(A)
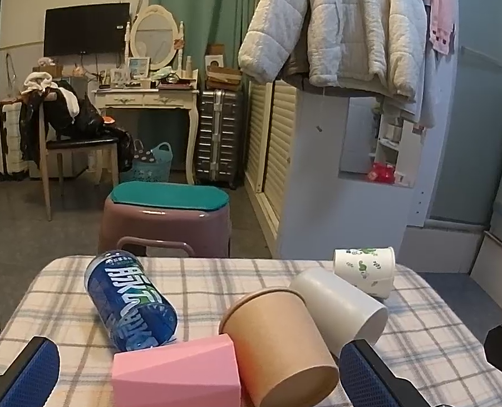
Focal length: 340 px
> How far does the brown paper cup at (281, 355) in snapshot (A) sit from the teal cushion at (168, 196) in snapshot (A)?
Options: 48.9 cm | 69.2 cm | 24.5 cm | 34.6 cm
69.2 cm
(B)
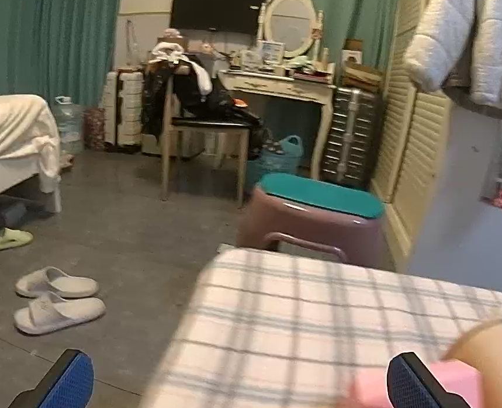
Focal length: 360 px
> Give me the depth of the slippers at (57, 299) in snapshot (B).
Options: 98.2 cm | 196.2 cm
98.2 cm
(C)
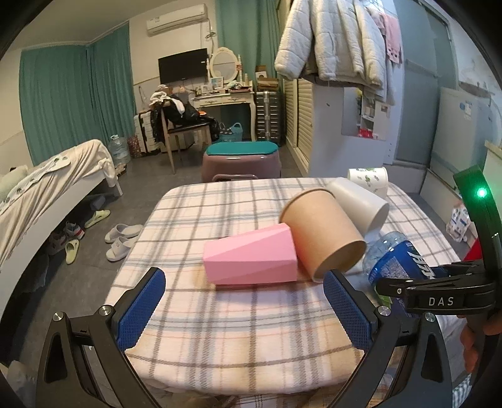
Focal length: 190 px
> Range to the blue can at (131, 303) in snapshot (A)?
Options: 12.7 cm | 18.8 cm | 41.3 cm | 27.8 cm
27.8 cm
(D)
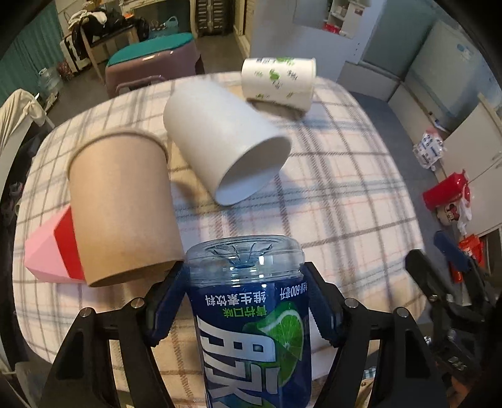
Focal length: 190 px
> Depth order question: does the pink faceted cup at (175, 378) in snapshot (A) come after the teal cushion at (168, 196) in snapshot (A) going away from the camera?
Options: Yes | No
No
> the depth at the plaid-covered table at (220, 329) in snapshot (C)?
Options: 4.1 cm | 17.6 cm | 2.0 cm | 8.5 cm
17.6 cm
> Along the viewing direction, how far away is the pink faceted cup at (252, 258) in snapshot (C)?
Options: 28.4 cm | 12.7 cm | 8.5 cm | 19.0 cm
19.0 cm
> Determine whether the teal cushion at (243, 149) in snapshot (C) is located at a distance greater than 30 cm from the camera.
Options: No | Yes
Yes
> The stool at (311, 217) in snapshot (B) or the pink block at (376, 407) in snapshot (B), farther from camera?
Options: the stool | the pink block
the stool
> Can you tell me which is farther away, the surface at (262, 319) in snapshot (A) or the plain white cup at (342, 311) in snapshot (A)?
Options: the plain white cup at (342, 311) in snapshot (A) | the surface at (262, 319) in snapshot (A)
the plain white cup at (342, 311) in snapshot (A)
